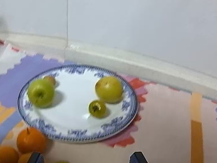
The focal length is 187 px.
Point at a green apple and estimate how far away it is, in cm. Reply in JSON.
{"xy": [40, 93], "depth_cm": 30.4}
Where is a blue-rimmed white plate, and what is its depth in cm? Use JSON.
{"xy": [114, 130], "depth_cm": 27.6}
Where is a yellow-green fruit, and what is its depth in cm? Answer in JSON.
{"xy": [108, 89], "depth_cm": 31.7}
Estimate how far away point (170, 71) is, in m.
0.365
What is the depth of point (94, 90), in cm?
36.9
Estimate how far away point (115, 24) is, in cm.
36.5
